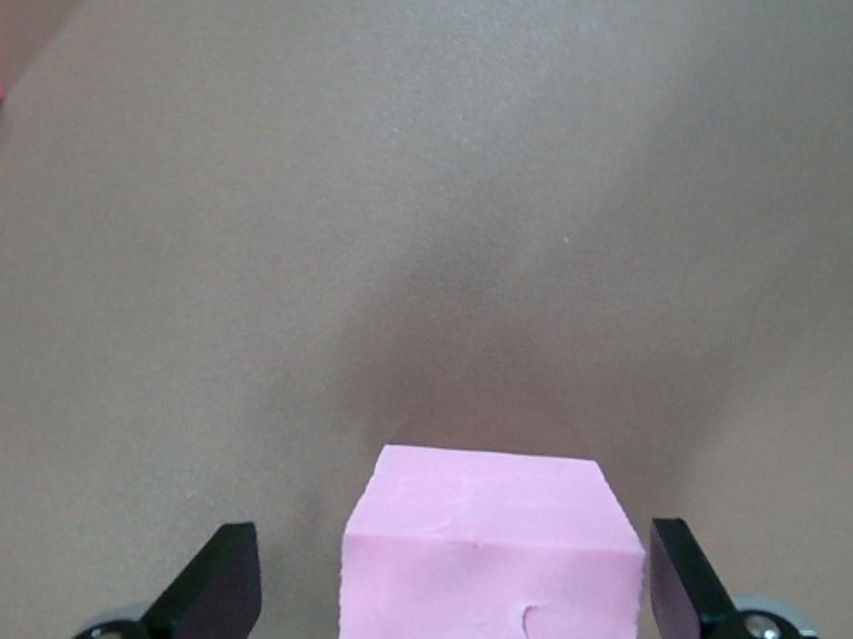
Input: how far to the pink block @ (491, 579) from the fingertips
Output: The pink block @ (491, 579) is 33 mm away.
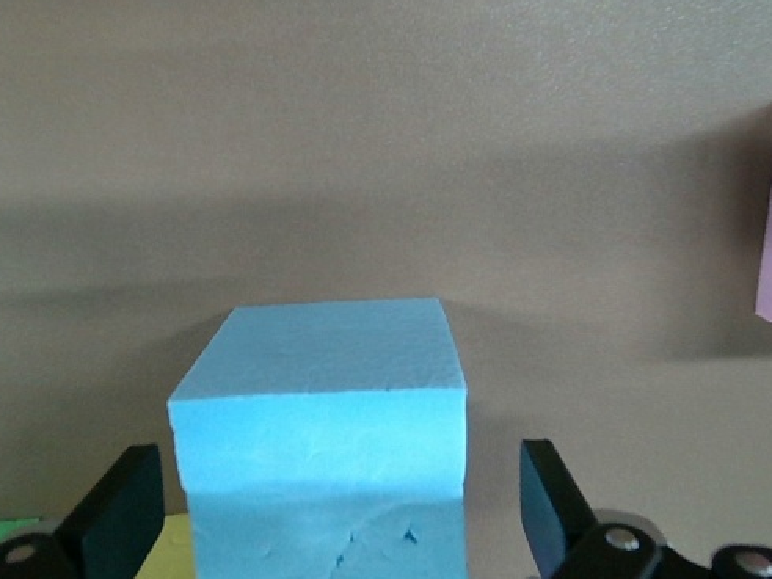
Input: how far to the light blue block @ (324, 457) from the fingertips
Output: The light blue block @ (324, 457) is 51 mm away.
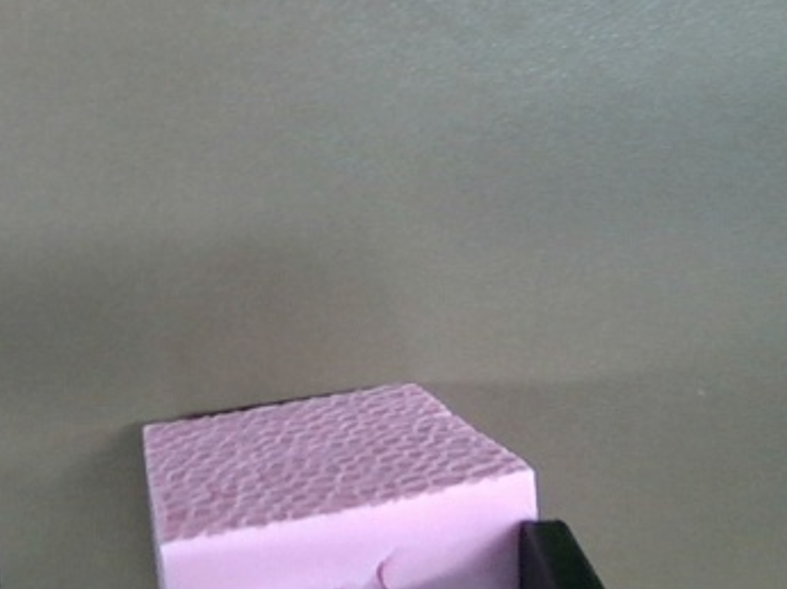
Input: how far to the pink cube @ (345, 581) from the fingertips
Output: The pink cube @ (345, 581) is 30 mm away.
